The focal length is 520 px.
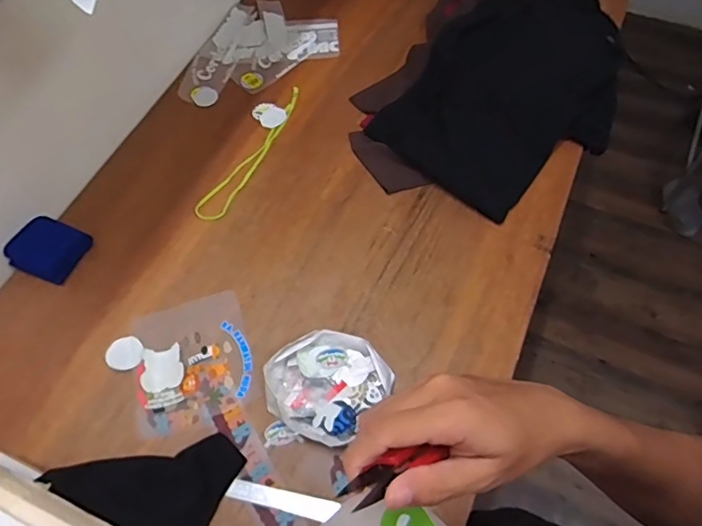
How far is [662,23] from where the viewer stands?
7.718 feet

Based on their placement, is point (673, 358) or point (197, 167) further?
point (673, 358)

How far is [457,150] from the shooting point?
3.391ft

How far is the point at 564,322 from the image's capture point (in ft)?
5.520

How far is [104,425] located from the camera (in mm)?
826

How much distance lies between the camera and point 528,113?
1043 millimetres

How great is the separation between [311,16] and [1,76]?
28.03 inches

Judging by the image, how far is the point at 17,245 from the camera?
3.087 feet

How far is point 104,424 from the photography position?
827 mm

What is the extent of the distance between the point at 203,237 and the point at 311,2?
70.8 centimetres

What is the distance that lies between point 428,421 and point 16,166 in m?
0.959

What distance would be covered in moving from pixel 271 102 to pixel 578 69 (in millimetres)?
656

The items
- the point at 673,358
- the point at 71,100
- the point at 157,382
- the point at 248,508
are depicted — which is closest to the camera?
the point at 248,508

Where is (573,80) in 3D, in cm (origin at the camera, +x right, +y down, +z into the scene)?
(46.3, -37.8, 107.7)

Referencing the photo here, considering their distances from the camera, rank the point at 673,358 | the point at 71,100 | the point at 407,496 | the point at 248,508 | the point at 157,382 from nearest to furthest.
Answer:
the point at 407,496, the point at 248,508, the point at 157,382, the point at 71,100, the point at 673,358

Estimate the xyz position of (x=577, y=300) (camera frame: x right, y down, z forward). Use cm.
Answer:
(75.7, 12.4, 173.7)

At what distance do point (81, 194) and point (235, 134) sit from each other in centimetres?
33.5

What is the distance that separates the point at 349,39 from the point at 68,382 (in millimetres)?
931

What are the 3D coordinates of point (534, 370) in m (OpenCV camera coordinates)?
(0.575, 0.340, 1.631)

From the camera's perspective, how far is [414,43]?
3.917 feet

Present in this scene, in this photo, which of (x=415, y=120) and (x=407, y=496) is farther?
(x=415, y=120)

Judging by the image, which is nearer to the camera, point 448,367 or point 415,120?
point 448,367

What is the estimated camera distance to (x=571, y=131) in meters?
1.069
